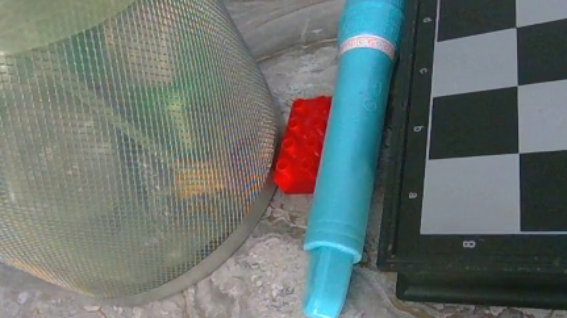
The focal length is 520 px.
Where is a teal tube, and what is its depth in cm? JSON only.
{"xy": [350, 132], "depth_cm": 29.6}
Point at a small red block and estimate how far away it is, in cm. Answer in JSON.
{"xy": [301, 145], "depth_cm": 32.6}
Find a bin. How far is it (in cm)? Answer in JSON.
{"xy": [48, 118], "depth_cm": 21.5}
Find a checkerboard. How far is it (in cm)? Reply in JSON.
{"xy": [547, 79], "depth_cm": 24.3}
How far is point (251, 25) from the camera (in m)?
0.451
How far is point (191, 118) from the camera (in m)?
0.267
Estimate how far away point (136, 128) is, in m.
0.243
